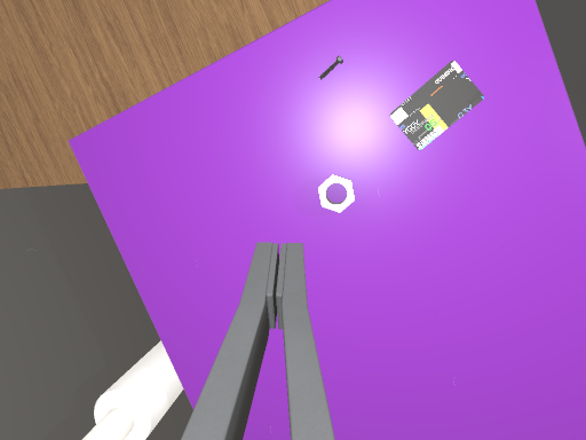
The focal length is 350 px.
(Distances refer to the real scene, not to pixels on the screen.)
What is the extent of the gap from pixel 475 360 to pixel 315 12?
1.469 feet

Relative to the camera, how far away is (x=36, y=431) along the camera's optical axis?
1.590 feet

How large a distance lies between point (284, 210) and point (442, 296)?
215mm

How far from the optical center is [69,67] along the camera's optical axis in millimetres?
1445

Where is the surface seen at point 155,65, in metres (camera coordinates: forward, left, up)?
(1.384, 0.553, 0.617)

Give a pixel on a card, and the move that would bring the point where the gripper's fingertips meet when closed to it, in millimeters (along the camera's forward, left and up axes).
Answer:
(436, 105), offset (249, -163, 141)

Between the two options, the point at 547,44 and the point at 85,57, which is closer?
the point at 547,44

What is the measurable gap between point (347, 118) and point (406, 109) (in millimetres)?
66

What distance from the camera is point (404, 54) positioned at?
0.378m

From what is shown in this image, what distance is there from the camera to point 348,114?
39.7cm

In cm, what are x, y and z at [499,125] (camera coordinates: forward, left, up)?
(37.3, -22.3, 10.2)

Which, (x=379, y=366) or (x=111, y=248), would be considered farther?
(x=111, y=248)

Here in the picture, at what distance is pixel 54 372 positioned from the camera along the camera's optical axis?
53.8 cm

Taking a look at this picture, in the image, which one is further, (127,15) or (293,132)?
(127,15)

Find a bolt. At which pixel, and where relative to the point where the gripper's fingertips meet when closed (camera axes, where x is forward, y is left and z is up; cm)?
[332,67], offset (25.7, -4.9, 18.7)

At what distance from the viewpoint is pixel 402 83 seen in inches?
15.08

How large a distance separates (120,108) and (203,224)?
1.247m

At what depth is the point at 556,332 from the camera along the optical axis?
396mm

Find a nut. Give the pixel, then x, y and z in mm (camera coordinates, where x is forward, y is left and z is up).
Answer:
[335, 205], at (395, -49, 16)

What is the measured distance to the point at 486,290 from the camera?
1.318 ft
